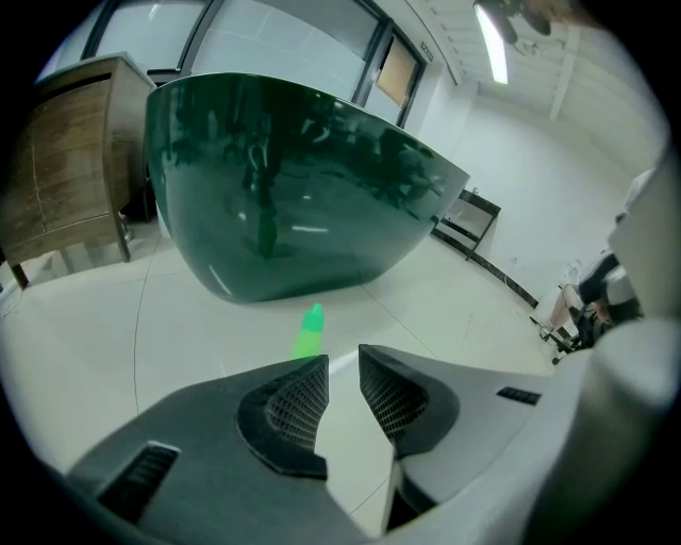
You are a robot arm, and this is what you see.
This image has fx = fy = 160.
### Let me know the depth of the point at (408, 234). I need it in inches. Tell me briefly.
From the lens, the point at (408, 234) is about 21.2 inches away.

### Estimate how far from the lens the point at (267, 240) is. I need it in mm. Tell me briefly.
The range from the camera to the point at (267, 240) is 304 millimeters.

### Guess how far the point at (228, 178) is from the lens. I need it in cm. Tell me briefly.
The estimated depth of the point at (228, 178) from the camera is 19.4 centimeters.

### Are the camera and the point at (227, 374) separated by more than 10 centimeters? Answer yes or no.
yes

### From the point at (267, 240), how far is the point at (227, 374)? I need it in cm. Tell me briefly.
distance from the point at (267, 240) to the point at (227, 374) is roughly 30.0 centimeters

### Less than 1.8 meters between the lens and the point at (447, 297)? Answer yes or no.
yes

